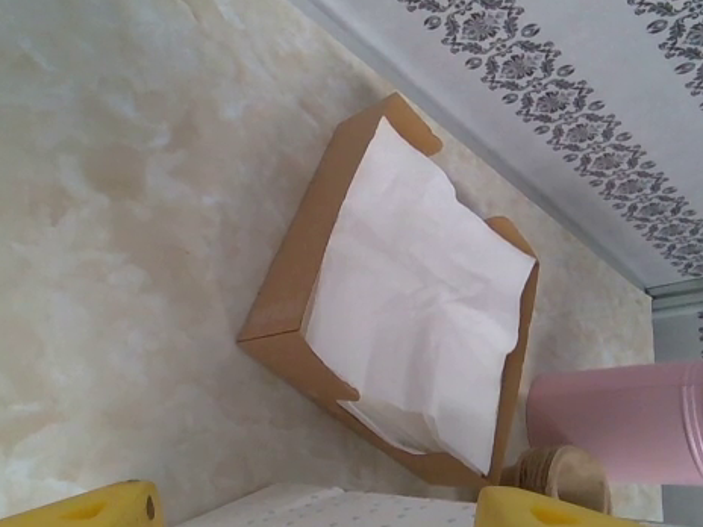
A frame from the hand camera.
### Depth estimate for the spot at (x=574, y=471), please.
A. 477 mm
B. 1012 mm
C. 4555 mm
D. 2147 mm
A

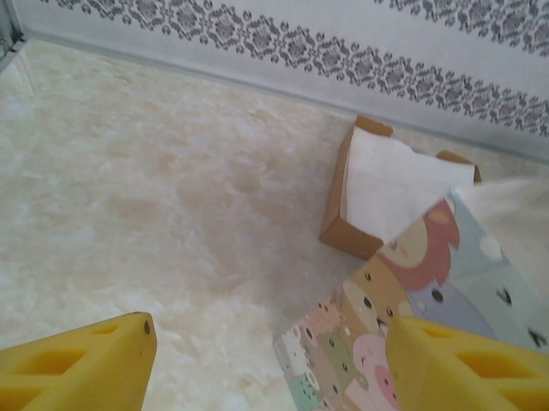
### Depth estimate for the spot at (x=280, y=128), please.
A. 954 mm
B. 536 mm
B

